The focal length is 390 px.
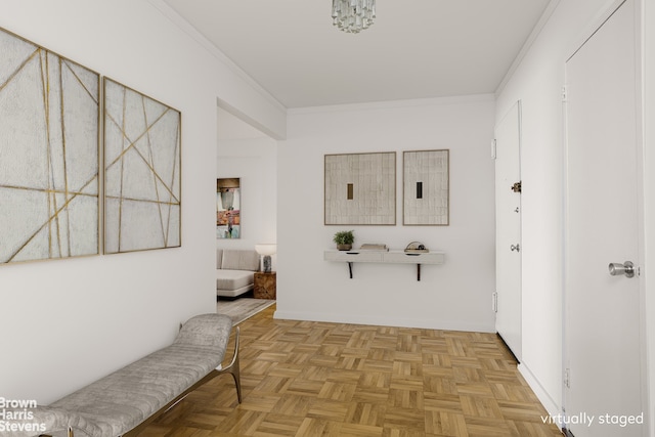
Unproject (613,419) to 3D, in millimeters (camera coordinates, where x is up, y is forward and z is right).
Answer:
(-893, 1734, 1273)

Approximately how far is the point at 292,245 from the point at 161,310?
8.34 feet

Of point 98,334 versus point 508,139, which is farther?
point 508,139

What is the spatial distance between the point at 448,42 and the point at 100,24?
2.52 meters

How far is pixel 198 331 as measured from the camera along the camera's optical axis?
104 inches

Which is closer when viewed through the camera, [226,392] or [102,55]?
[102,55]

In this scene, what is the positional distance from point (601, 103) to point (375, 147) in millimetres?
3042

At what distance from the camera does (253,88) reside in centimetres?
407

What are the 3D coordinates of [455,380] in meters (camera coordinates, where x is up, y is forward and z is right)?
(-1.26, 3.03, 1.00)

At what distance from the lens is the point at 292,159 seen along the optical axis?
16.6 ft

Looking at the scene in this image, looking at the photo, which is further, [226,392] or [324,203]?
[324,203]

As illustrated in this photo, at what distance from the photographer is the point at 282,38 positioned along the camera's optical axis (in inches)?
124

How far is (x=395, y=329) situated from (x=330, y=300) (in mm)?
878

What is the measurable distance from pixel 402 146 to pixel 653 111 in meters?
3.31

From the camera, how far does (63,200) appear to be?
188 centimetres

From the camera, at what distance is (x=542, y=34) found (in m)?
2.79

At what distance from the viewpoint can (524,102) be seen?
10.4 feet

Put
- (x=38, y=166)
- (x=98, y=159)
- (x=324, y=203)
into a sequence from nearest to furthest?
1. (x=38, y=166)
2. (x=98, y=159)
3. (x=324, y=203)

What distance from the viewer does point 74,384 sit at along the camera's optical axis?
197 centimetres

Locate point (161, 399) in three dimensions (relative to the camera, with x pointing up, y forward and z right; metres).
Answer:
(-0.87, 1.88, -0.80)

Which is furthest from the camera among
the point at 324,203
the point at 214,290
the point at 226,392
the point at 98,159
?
the point at 324,203

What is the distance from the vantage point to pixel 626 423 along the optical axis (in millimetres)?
1620

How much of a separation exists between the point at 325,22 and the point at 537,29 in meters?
1.57
